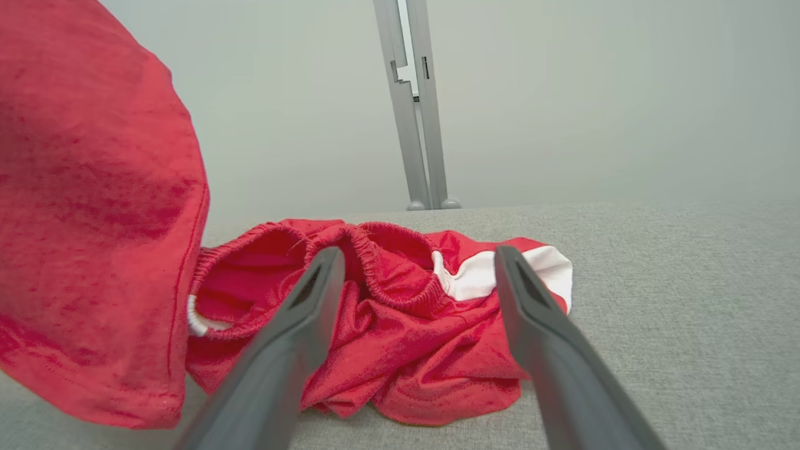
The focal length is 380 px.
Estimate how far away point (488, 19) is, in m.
0.575
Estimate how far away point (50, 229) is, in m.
0.182
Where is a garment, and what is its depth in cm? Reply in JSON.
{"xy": [404, 367], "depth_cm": 20.4}
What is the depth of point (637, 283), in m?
0.265
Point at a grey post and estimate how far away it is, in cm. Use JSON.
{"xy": [415, 106], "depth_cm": 67.1}
